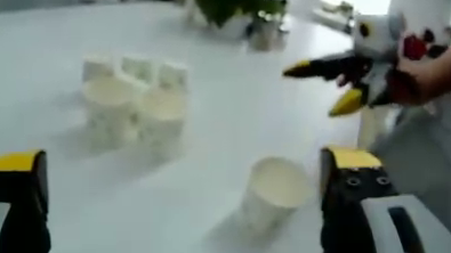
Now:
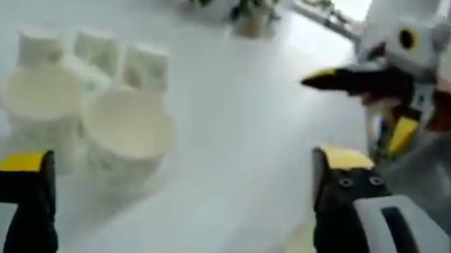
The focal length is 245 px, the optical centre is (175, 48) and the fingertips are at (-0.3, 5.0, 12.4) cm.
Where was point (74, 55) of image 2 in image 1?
[122, 72]
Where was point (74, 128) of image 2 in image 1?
[127, 118]
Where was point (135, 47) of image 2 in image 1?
[165, 64]
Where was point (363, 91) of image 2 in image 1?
[336, 76]
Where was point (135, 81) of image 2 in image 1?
[167, 86]
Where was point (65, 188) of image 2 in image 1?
[120, 155]
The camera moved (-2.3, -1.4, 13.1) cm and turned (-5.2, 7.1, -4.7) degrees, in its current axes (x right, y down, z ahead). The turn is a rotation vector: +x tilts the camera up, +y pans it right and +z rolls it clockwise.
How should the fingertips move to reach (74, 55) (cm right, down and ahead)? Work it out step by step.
In image 1: (122, 72)
Lens distortion: too large to triangulate
Estimated depth ≈ 27.0 cm
Right of the camera ≈ -11.9 cm
Down from the camera ≈ 0.8 cm
From the fingertips = (right, down, depth) - fingertips = (-11.9, 0.8, 27.0) - (-0.3, 5.0, 12.4) = (-11.6, -4.2, 14.6) cm
Between the fingers? no
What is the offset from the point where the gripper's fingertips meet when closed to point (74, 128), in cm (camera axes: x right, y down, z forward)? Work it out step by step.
In image 1: (127, 118)
Lens distortion: too large to triangulate
Estimated depth ≈ 17.8 cm
Right of the camera ≈ -8.2 cm
Down from the camera ≈ 6.4 cm
From the fingertips = (right, down, depth) - fingertips = (-8.2, 6.4, 17.8) - (-0.3, 5.0, 12.4) = (-7.9, 1.4, 5.4) cm
Between the fingers? no
